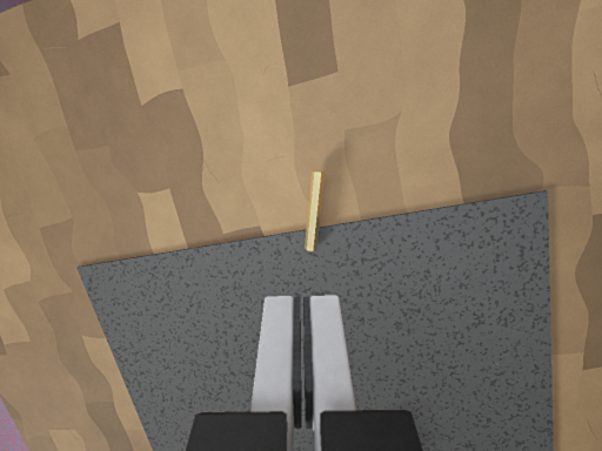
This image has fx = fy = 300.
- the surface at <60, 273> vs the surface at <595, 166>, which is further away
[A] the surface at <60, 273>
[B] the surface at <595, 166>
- A
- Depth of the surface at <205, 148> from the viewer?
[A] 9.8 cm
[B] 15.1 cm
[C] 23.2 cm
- C
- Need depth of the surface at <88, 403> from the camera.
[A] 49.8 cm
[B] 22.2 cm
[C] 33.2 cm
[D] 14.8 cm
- C
